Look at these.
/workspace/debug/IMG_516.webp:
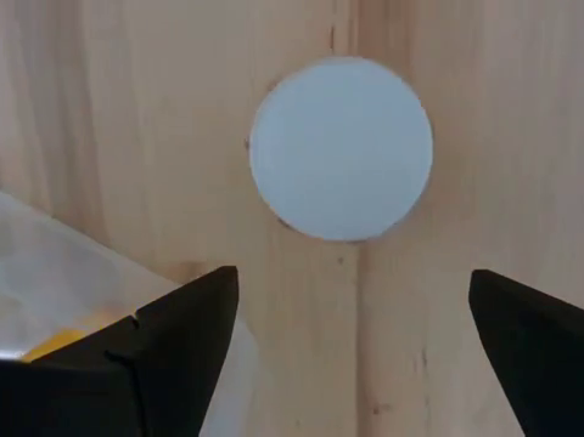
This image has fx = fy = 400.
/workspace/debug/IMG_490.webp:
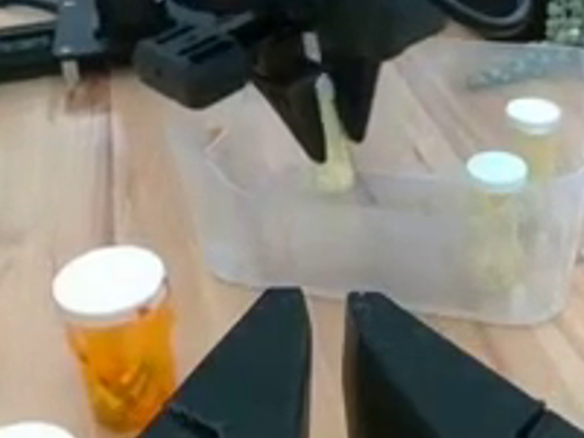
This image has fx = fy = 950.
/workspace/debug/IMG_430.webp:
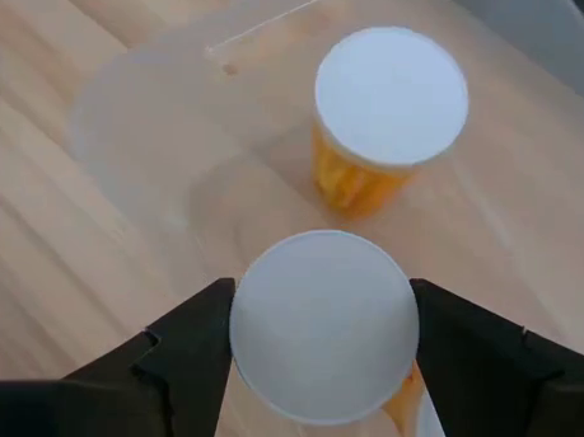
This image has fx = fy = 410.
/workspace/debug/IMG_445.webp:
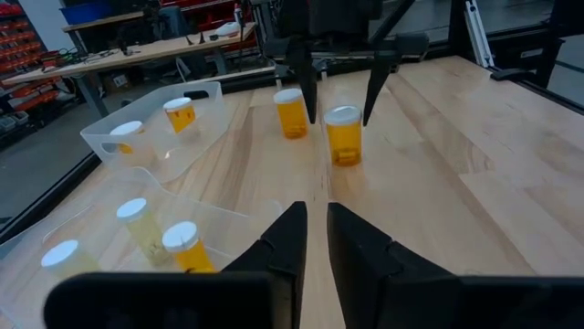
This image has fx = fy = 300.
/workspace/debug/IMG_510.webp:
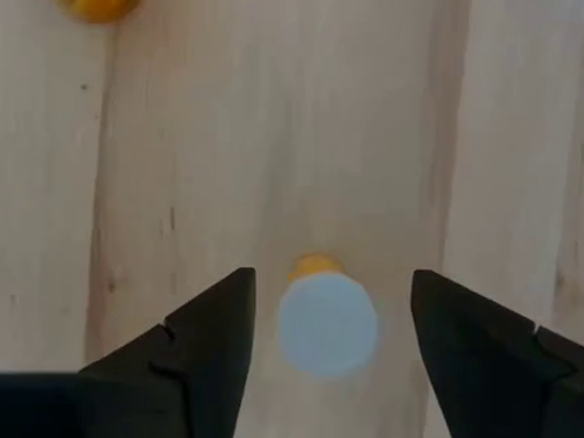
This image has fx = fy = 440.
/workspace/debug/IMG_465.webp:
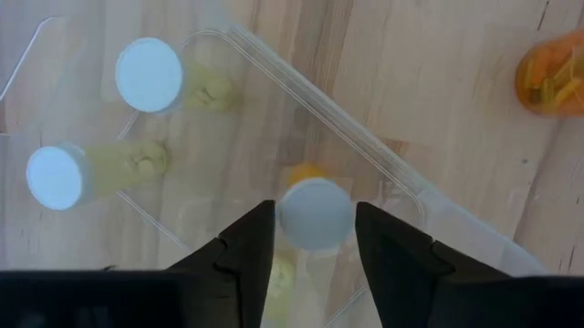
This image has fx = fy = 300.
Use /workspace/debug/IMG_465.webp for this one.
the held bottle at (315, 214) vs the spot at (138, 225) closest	The held bottle at (315, 214)
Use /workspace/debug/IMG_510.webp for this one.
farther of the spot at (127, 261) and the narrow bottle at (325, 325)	The spot at (127, 261)
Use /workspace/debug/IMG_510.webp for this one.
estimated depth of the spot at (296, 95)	7.0 inches
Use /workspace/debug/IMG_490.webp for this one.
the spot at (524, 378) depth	16.0 inches
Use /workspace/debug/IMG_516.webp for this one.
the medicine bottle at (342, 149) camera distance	3.8 inches
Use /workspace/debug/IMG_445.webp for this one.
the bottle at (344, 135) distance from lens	13.9 inches
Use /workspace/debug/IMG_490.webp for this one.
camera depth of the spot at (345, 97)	19.3 inches
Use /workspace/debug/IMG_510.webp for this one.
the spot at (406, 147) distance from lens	7.0 inches
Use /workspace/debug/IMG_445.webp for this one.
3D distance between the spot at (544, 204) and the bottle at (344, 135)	8.0 inches
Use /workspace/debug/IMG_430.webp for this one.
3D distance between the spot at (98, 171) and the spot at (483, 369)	6.9 inches
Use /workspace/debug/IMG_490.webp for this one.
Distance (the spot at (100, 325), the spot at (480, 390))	11.6 inches
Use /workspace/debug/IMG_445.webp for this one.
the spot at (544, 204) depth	10.7 inches
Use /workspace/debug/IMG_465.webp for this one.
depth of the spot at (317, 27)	6.2 inches
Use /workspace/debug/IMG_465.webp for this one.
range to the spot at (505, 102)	6.0 inches
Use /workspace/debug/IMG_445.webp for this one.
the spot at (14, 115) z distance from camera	136.9 inches
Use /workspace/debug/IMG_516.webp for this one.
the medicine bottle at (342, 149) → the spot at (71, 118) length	5.3 inches
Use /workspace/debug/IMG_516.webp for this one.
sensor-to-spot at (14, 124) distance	7.1 inches
